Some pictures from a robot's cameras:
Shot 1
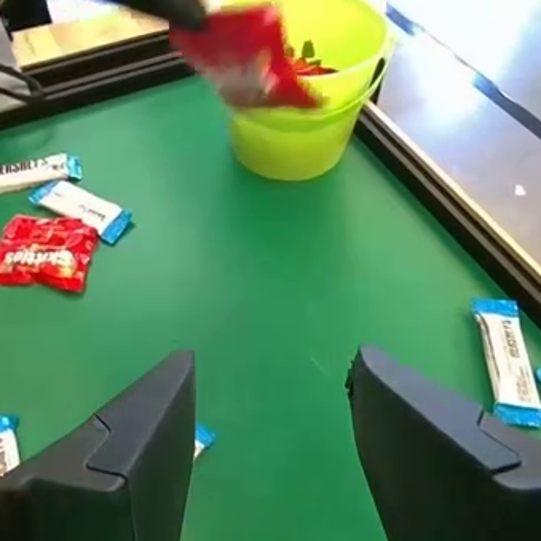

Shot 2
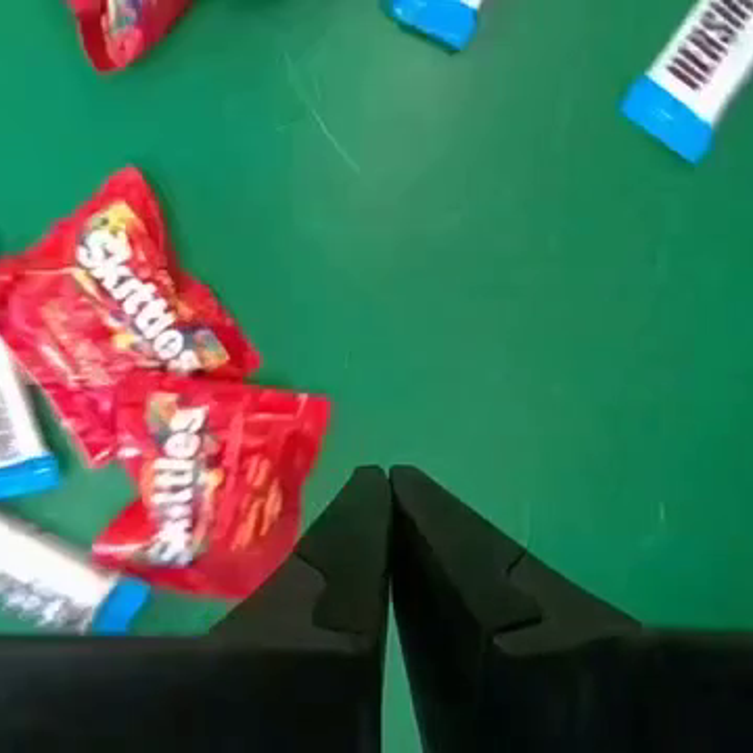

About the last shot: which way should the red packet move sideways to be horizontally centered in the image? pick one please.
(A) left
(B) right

(B) right

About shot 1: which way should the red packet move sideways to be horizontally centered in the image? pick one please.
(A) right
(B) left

(A) right

